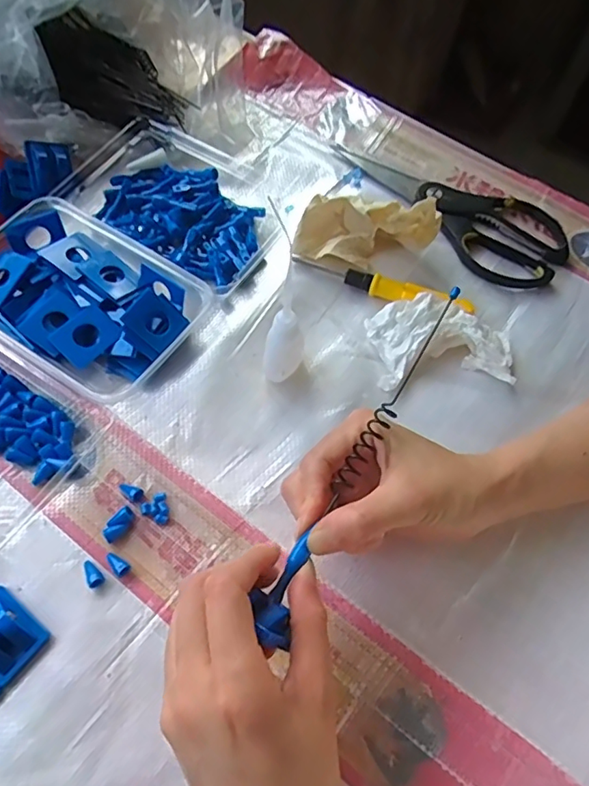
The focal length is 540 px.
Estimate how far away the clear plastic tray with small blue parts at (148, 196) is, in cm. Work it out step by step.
Edge pixels: (95, 151), (266, 250)
True size ≈ 16.3 cm
Size in pixels = sqrt((266 - 95)^2 + (250 - 151)^2) = 198 px
Depth = focal length * true size / size in pixels = 540 * 16.3 / 198 = 44.5 cm
